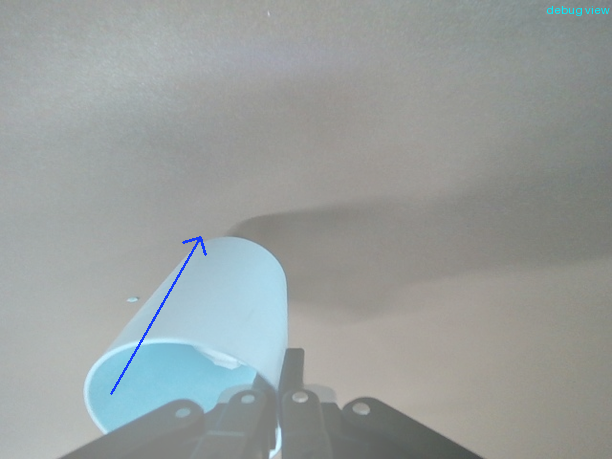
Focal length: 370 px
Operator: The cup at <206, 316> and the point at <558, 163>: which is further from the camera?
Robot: The farther one is the point at <558, 163>.
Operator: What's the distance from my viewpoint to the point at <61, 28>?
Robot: Somewhere near 17.2 centimetres.
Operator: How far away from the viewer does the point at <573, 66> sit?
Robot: Maybe 15.6 centimetres.
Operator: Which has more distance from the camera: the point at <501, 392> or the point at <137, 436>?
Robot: The more distant is the point at <501, 392>.
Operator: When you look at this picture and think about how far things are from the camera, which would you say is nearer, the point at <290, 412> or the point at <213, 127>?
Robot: Closer: the point at <290, 412>
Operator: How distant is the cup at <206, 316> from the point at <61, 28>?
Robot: I get 15.4 centimetres.
